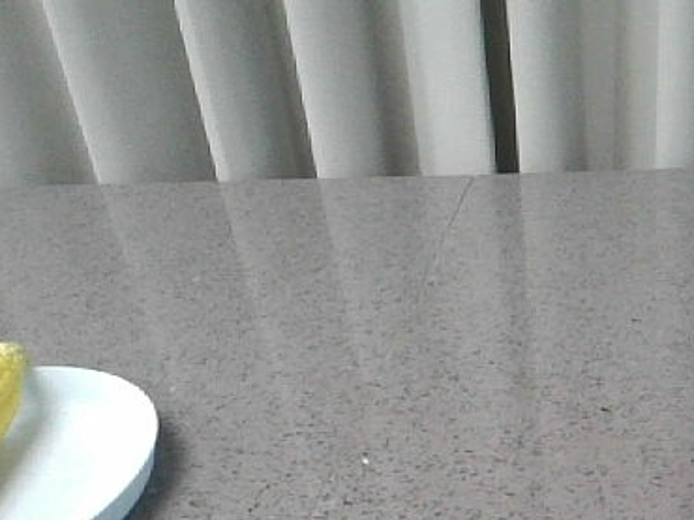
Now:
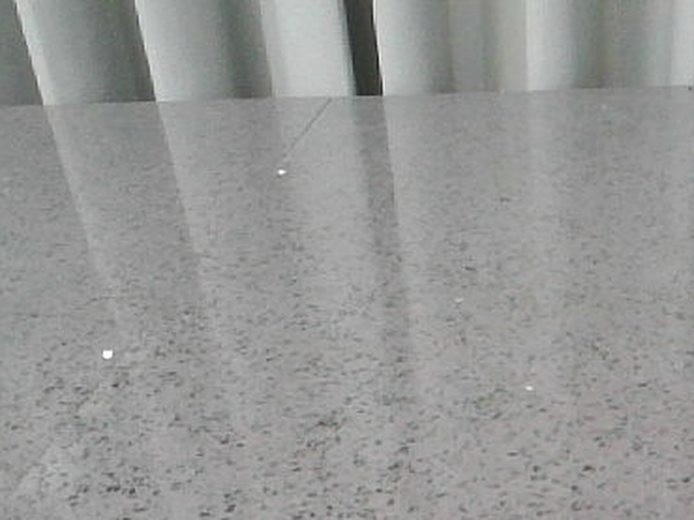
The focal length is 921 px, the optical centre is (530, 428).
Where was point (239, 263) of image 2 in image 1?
[403, 395]
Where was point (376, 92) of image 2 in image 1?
[513, 169]
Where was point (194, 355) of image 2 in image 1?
[375, 506]
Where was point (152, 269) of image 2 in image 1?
[332, 400]
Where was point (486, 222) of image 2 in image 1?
[619, 350]
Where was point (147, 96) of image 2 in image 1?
[307, 168]
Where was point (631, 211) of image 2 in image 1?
out of view
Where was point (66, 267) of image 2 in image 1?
[260, 394]
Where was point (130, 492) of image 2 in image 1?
out of view
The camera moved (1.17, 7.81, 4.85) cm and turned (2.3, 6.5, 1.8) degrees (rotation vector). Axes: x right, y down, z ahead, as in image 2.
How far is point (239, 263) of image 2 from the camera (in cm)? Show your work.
Same point in image 1: (403, 395)
Lens distortion: small
Corrected for the turn = (403, 395) rotated by (-2.3, -6.5, -1.8) degrees = (294, 437)
Shift in y = 437 - 263 = 174 px
Pixels from centre = 437 - 428 = 9 px
Depth = (focal length × move down - pixels from centre × move ahead) / shift = (921 × 7.81 - 9 × 4.85) / 174 = (7193.01 - 43.65) / 174 = 7149.36 / 174 = 41.1 cm
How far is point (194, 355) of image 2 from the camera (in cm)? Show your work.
Same point in image 1: (375, 506)
Lens distortion: small
Corrected for the turn = (375, 506) rotated by (-2.3, -6.5, -1.8) degrees = (267, 553)
Shift in y = 553 - 355 = 198 px
Pixels from centre = 553 - 428 = 125 px
Depth = (focal length × move down - pixels from centre × move ahead) / shift = (921 × 7.81 - 125 × 4.85) / 198 = (7193.01 - 606.25) / 198 = 6586.76 / 198 = 33.3 cm
